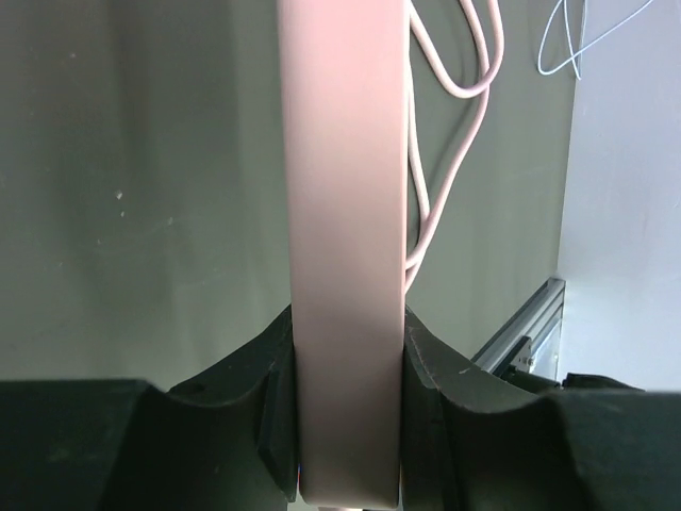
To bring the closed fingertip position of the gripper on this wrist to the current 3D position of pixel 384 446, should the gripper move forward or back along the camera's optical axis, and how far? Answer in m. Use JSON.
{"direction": "back", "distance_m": 0.047}

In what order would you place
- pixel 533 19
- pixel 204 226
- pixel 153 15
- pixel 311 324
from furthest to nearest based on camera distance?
1. pixel 533 19
2. pixel 204 226
3. pixel 153 15
4. pixel 311 324

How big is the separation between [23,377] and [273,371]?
3.98 inches

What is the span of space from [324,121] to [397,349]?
53 mm

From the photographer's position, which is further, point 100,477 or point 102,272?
point 102,272

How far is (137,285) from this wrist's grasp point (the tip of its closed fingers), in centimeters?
8.0

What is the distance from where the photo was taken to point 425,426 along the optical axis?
8.0 cm

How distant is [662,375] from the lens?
68.7cm

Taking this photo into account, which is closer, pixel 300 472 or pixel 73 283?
pixel 300 472

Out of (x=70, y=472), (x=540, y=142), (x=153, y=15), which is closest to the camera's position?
(x=70, y=472)

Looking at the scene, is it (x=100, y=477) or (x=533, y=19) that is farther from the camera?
(x=533, y=19)

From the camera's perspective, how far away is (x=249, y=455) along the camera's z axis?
0.227 ft

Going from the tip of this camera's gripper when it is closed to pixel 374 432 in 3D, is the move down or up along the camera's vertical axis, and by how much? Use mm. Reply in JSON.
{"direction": "down", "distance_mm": 24}

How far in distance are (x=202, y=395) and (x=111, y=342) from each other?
0.105 metres

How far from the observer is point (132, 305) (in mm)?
156

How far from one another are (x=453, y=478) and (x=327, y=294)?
4.5cm

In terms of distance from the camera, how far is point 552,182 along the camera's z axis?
58.7cm

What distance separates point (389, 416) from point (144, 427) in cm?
7.3

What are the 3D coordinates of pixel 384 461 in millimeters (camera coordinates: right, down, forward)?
(10, 51, 103)

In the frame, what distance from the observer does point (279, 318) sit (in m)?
0.123

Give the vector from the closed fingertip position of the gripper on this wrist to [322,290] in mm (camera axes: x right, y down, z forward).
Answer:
(-6, -11, -55)

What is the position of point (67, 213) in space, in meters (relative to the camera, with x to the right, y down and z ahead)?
(-0.091, -0.014, 0.135)

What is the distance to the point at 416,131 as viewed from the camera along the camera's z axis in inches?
11.30

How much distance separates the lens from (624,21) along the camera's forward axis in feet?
1.913

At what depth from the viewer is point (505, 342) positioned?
0.530 m

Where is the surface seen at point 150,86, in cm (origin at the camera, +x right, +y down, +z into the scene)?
(-7.0, -6.1, 14.9)
